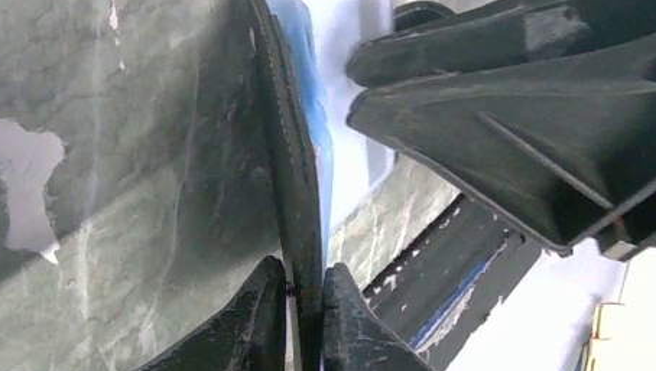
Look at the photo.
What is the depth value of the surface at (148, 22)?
15 centimeters.
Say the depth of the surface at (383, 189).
27 centimeters.
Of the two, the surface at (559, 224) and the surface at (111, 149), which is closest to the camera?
The surface at (111, 149).
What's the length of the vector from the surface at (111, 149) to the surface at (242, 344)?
8 centimeters.
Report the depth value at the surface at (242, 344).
9 centimeters.
